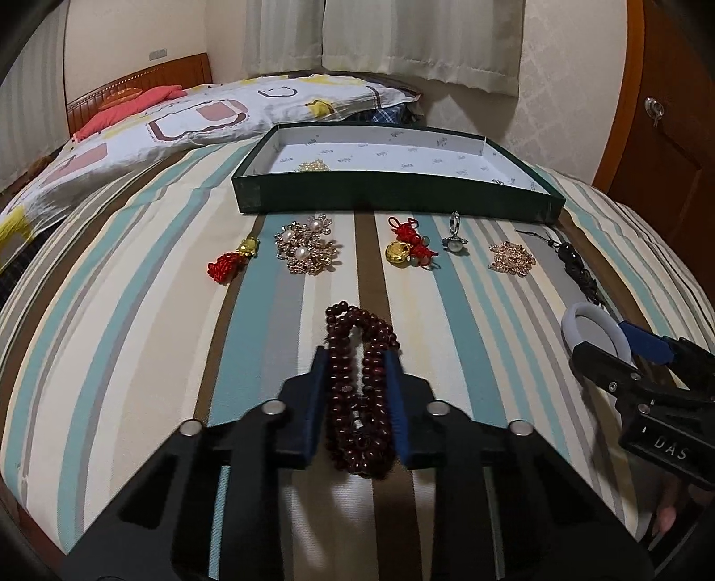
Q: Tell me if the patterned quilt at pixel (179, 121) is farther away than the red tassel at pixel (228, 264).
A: yes
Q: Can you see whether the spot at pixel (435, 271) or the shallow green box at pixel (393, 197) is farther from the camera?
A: the shallow green box at pixel (393, 197)
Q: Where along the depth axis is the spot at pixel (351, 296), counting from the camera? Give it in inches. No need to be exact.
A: 6 in or so.
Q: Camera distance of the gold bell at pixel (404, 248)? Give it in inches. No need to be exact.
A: I'd estimate 7 in.
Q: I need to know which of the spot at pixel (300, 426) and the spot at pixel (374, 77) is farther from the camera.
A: The spot at pixel (374, 77).
